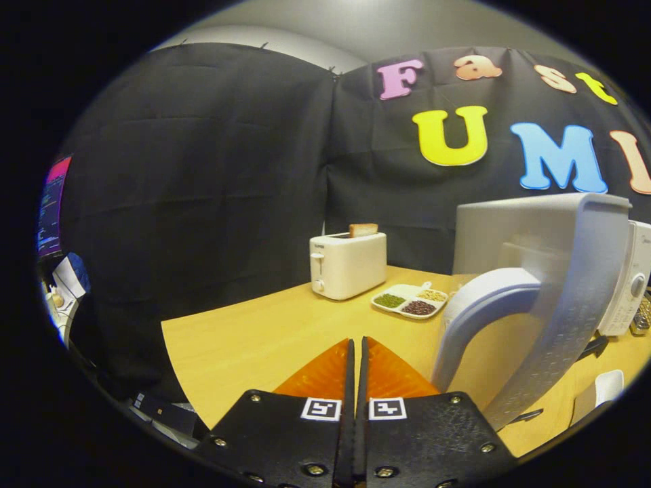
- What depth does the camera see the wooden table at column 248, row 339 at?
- Estimated at 356 mm.
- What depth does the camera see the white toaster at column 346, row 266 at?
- Estimated at 509 mm.
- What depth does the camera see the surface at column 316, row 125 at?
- Estimated at 941 mm.
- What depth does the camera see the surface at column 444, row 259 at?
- Estimated at 699 mm.
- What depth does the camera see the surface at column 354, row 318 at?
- Estimated at 417 mm.
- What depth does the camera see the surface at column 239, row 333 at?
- Estimated at 378 mm.
